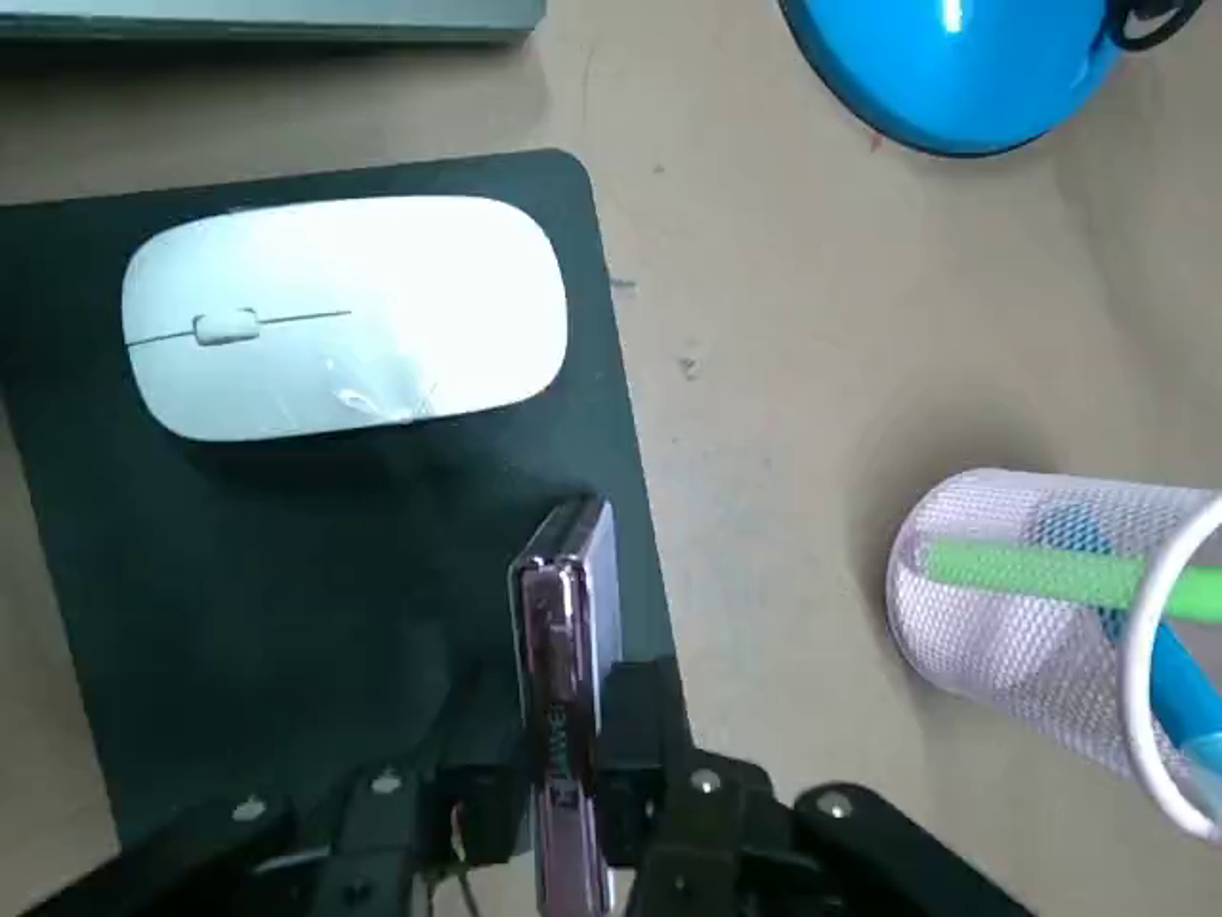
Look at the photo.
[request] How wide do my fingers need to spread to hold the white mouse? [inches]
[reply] Approx. 2.2 inches
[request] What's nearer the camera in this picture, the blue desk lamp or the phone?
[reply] The phone
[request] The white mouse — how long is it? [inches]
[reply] Approx. 4.4 inches
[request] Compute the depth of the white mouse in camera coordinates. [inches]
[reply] Approx. 7.2 inches
